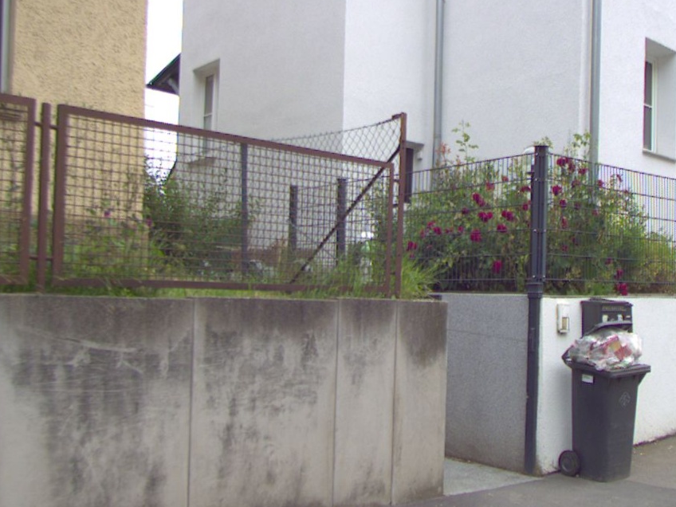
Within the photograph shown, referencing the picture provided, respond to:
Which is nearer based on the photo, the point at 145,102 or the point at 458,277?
the point at 145,102

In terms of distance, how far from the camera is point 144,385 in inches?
157

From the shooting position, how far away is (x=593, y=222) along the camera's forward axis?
709 cm

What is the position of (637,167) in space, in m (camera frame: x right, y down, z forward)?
(3.57, -0.98, 9.37)

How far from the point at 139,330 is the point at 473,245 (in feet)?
14.5

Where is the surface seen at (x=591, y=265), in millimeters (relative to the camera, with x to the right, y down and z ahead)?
(2351, 114, 7273)

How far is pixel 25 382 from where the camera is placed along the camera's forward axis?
11.8 feet

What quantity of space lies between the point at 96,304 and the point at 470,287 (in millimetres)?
5210

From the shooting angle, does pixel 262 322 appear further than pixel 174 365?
Yes

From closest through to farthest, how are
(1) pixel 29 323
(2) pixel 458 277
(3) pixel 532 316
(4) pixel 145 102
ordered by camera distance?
(1) pixel 29 323 < (3) pixel 532 316 < (4) pixel 145 102 < (2) pixel 458 277

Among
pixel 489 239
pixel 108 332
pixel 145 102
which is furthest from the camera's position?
pixel 489 239

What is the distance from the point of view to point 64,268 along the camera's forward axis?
3.96 metres

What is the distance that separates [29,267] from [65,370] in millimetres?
492

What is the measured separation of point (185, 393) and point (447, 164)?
17.1 feet

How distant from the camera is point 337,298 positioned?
4.86 metres

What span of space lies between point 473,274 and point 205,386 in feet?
14.4

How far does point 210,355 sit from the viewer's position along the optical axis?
4.21 meters

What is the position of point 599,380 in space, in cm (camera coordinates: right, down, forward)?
(197, 92, 586)

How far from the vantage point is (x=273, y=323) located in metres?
4.50

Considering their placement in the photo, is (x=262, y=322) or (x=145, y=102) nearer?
(x=262, y=322)

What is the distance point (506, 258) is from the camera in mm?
7569

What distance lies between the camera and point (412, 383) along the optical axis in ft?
17.1

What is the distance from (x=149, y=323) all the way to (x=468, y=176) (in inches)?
198
